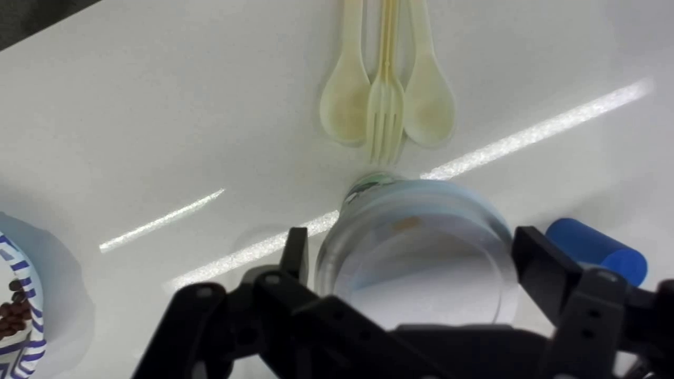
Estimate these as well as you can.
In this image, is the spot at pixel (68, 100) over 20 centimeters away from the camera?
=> Yes.
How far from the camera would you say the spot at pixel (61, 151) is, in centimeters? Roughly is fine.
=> Approximately 27 centimeters.
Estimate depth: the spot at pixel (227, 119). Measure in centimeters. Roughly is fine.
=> Approximately 26 centimeters.
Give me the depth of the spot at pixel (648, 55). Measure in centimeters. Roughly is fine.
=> Approximately 25 centimeters.
